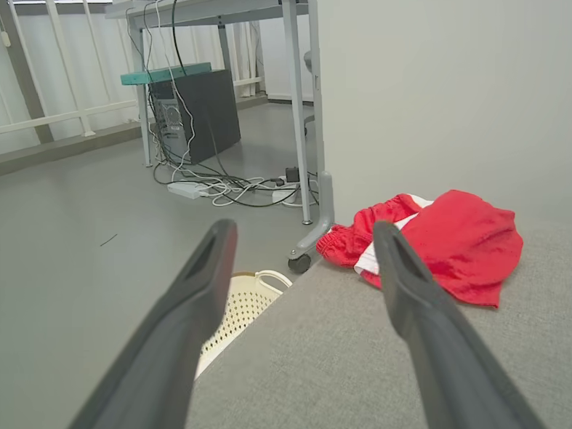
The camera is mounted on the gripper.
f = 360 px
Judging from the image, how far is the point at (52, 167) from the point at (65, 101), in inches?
It comes to 18.2 inches.
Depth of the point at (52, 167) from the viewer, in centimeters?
Maybe 244.8 centimeters.
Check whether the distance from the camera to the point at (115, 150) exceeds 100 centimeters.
yep
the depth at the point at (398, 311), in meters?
The camera is 0.078 meters from the point at (398, 311).
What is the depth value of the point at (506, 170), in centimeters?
It's 70.0 centimeters away.
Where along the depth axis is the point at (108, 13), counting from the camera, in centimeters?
169.2 centimeters.
